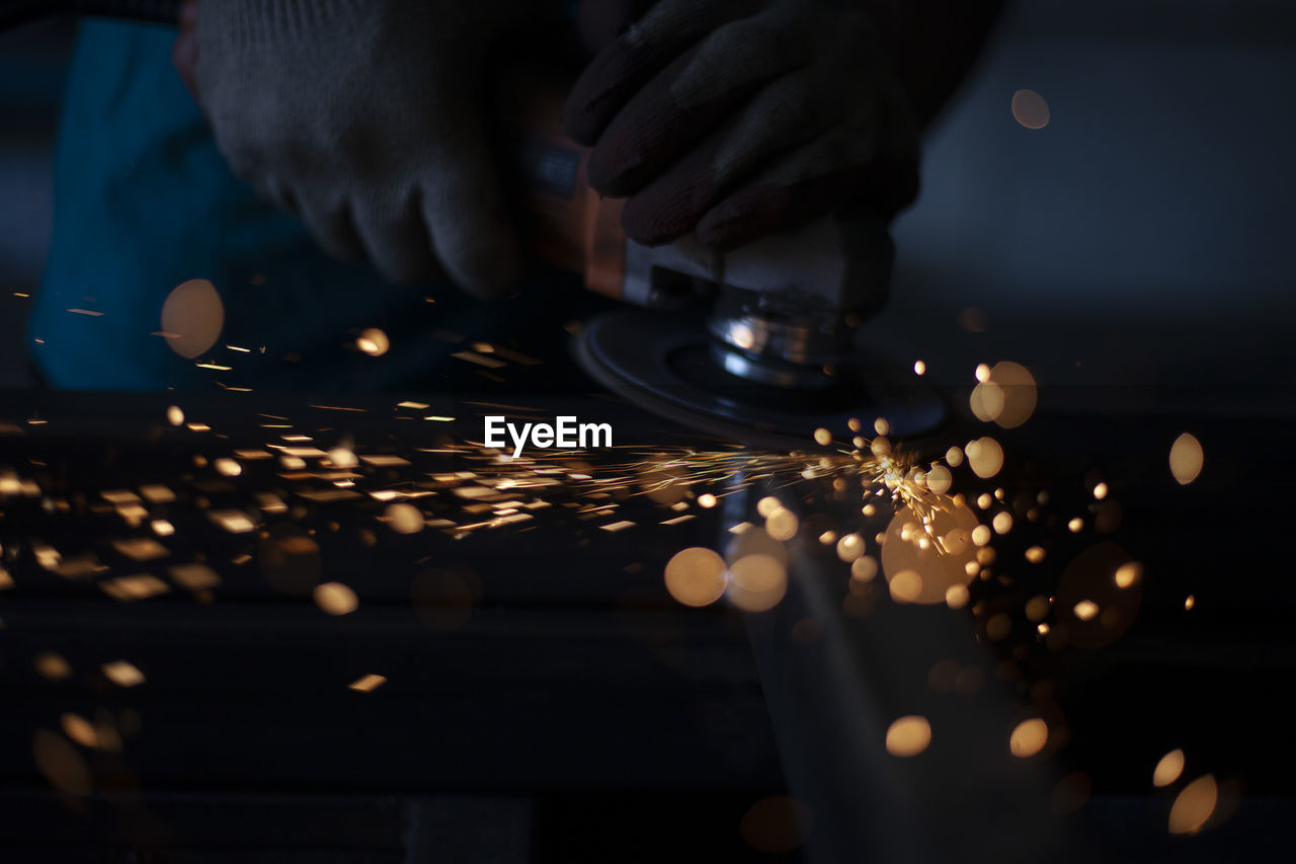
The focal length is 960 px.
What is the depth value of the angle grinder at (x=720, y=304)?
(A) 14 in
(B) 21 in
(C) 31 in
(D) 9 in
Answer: (A) 14 in
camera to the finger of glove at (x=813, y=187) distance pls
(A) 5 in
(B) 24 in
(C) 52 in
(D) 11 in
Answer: (D) 11 in
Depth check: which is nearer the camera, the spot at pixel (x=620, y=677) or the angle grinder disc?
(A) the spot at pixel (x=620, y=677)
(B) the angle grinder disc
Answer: (A) the spot at pixel (x=620, y=677)
